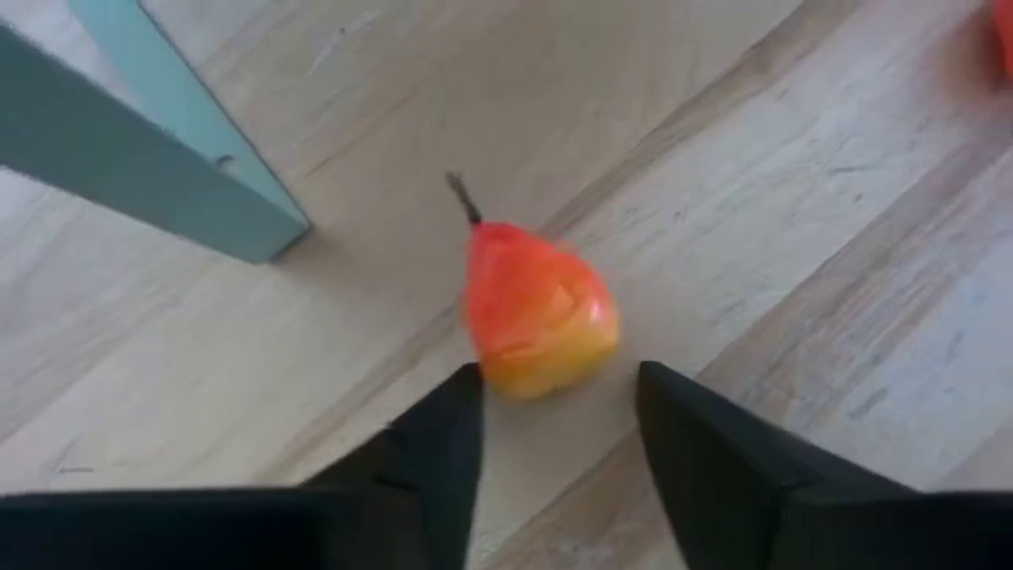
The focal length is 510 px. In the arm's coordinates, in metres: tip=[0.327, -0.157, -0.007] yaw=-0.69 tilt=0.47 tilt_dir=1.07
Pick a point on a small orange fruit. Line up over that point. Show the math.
Small orange fruit: at (537, 309)
Where the gripper would land: (557, 380)
Gap right in the picture ~ -0.004 m
Gap up in the picture ~ 0.014 m
Picture right, in the arm's axes = (cos(yaw), sin(yaw)) = (cos(-0.69), sin(-0.69)) = (0.771, -0.637)
Picture up, in the arm's axes = (-sin(yaw), cos(yaw)) = (0.637, 0.771)
Move = gap right * picture right + gap up * picture up = -0.004 * (0.771, -0.637) + 0.014 * (0.637, 0.771) = (0.006, 0.013) m
Target = tip + move = (0.327, -0.157) + (0.006, 0.013) = (0.333, -0.144) m
Length of the move = sqrt(0.006**2 + 0.013**2) = 0.014 m
Already lined up (within 0.02 m)? 0.014 < 0.02, so yes
